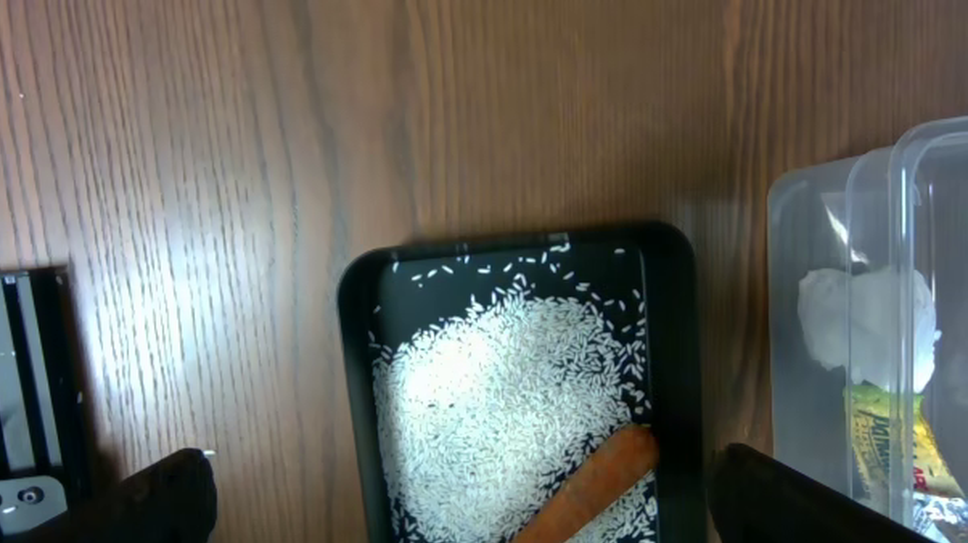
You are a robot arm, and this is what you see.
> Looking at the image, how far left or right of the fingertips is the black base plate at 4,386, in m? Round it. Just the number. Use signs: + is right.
-0.23
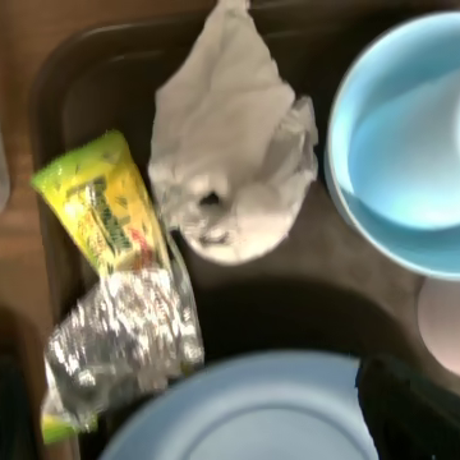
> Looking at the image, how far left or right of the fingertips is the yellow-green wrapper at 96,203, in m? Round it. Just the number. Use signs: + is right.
-0.05
